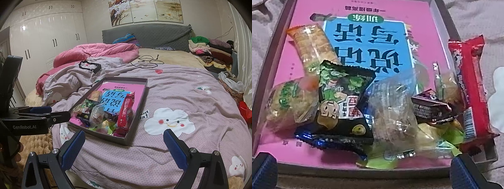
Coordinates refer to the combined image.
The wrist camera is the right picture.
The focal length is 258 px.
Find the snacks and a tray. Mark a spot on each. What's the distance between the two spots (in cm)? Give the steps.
Snacks: at (372, 107), depth ≈ 21.1 cm
Tray: at (272, 69), depth ≈ 26.4 cm
Difference across the image ≈ 11.2 cm
Depth difference = 26.4 − 21.1 = 5.3 cm
Distance = √(difference across the image² + depth difference²) = √(11.2² + 5.3²) = 12.4 cm
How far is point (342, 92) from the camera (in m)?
0.21
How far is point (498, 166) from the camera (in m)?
0.23
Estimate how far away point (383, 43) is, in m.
0.32
